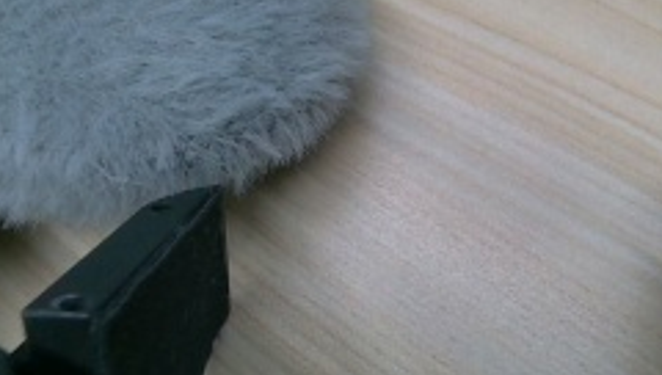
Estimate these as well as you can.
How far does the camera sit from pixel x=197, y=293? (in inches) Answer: 3.2
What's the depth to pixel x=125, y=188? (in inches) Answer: 4.0
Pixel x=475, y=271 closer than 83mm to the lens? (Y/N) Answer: N.
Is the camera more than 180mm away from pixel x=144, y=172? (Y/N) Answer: N.
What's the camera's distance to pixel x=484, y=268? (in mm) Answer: 107
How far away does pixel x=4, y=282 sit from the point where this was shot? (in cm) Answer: 11.6
